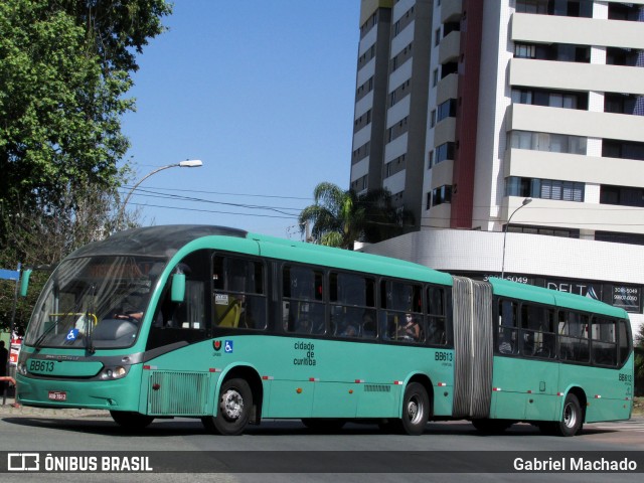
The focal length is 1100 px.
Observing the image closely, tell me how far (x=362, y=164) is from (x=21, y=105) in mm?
51571

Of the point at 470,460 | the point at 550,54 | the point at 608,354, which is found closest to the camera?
the point at 470,460

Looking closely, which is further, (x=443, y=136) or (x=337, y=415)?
(x=443, y=136)

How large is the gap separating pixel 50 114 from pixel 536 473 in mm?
20324

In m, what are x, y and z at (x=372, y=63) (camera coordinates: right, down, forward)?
(3.66, -12.81, 79.50)

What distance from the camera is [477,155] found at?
5844 cm

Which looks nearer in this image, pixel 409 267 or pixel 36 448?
pixel 36 448

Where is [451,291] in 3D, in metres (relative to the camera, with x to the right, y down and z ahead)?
(2.50, 0.96, 21.28)

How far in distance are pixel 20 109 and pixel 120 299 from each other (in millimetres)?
16155

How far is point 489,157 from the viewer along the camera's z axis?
56844 mm

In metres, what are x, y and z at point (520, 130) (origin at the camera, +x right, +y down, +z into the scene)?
(10.00, -5.60, 55.47)

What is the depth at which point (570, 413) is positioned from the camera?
24.5 meters

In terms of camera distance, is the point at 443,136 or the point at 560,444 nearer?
the point at 560,444

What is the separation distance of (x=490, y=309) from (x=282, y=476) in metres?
11.7

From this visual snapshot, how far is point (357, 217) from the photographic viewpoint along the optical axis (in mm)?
65875

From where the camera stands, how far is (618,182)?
185ft

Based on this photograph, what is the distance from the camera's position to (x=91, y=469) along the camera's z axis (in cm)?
1064

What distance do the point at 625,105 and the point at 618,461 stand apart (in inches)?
1741

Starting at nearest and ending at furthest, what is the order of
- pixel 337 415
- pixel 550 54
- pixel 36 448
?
pixel 36 448 → pixel 337 415 → pixel 550 54

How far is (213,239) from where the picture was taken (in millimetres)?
16203

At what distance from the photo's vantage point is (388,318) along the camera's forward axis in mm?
19469

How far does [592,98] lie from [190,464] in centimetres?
4813

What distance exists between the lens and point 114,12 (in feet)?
116
